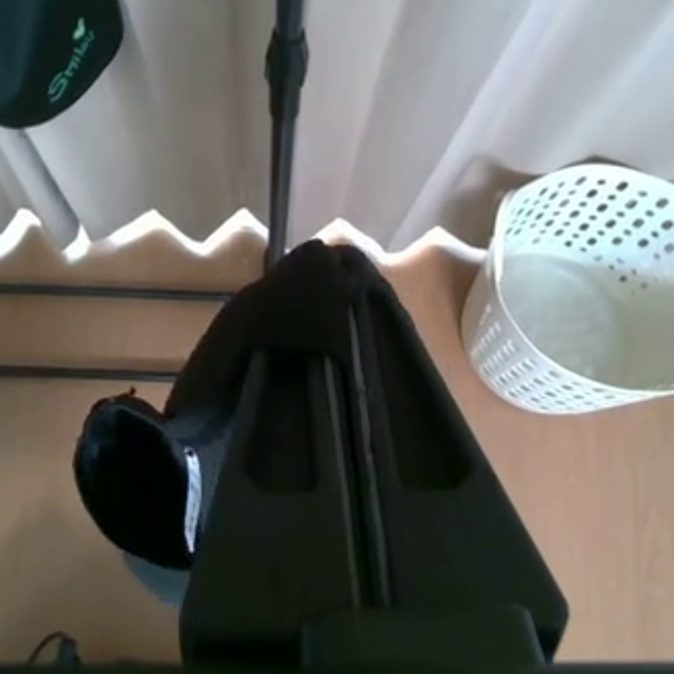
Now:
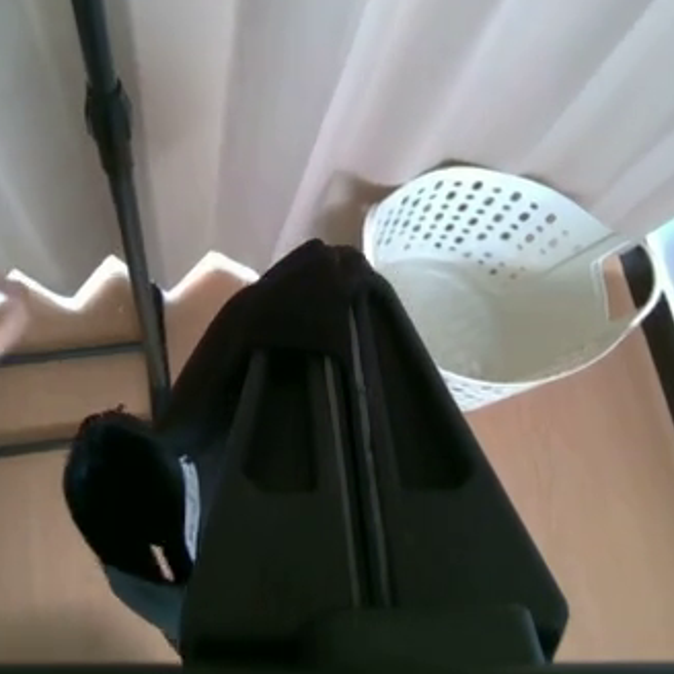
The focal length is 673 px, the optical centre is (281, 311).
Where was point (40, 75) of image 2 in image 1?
[214, 25]
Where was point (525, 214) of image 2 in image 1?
[668, 223]
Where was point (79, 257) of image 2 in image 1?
[215, 206]
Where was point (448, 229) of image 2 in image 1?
[583, 228]
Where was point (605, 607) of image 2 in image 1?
out of view
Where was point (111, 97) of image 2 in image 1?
[293, 45]
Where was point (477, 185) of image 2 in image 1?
[622, 186]
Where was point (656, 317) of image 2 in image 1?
out of view
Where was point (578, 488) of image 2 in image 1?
out of view
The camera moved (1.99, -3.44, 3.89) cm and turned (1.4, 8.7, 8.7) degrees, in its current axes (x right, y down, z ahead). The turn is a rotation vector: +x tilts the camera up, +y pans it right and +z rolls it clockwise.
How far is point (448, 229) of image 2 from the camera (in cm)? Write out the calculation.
Match in image 1: (583, 228)
Lens distortion: small
Corrected for the turn = (583, 228) rotated by (-1.4, -8.7, -8.7) degrees = (453, 214)
Shift in y = 214 − 229 = -15 px
Pixels from centre = 214 − 311 = -97 px
Depth = (focal length × move down − pixels from centre × move ahead) / shift = (673 × (-3.44) − (-97) × 3.89) / (-15) = (-2315.12 − (-377.33)) / (-15) = -1937.79 / (-15) = 129.2 cm
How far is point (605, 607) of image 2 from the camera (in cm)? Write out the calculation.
Match in image 1: out of view, so can't triangulate
Depth by eye ≈ 121.4 cm
